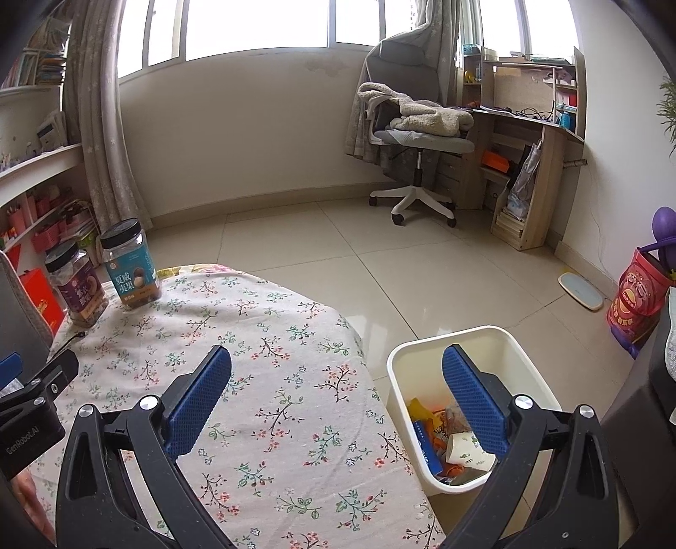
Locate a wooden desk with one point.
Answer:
[537,139]

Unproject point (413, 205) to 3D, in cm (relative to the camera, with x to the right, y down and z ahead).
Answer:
(50.2, -46.7, 163.9)

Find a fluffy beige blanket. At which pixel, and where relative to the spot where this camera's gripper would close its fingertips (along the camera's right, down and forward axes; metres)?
[416, 127], offset (0.376, -0.751, 0.936)

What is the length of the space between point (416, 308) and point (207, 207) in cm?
140.1

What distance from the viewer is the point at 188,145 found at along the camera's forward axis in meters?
1.23

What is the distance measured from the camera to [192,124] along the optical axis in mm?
1163

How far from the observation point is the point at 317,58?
1178mm

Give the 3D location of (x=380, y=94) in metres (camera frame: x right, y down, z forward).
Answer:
(0.226, -0.958, 1.122)

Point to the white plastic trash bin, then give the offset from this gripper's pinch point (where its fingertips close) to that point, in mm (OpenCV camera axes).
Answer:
(535, 372), offset (292, 107, 157)

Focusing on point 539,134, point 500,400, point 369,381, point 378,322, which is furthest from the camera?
point 539,134

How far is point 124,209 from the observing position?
1060 mm

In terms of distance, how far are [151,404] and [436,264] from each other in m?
1.10

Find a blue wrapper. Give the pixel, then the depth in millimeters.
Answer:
[427,444], 333 millimeters

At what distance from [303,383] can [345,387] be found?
2.12 inches

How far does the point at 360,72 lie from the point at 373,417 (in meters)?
1.79

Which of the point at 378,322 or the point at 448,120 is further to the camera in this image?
the point at 448,120

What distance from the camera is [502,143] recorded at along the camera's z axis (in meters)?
1.32

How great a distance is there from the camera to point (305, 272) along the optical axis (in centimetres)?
101.3

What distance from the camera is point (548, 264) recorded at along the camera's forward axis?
105.3 cm

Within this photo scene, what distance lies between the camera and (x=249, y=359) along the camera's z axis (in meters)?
0.34
